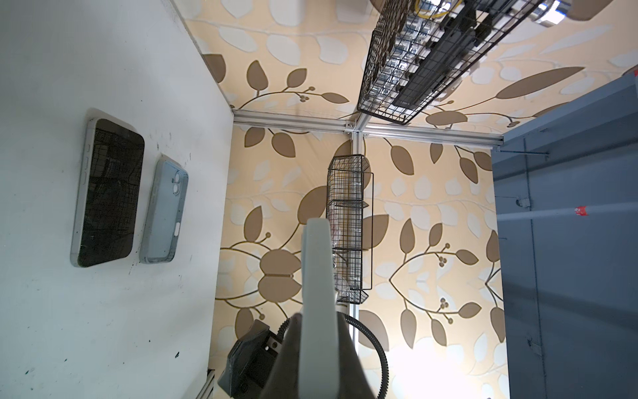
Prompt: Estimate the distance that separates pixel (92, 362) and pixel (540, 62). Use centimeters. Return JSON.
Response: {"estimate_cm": 89.1}

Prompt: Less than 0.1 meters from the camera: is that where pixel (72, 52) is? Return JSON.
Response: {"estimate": false}

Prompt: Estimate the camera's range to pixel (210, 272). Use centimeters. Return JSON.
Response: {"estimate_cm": 57.1}

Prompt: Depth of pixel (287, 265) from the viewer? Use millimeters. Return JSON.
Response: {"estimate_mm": 712}

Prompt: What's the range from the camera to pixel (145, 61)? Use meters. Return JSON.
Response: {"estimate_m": 0.304}

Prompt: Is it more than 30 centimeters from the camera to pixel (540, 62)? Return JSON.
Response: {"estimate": true}

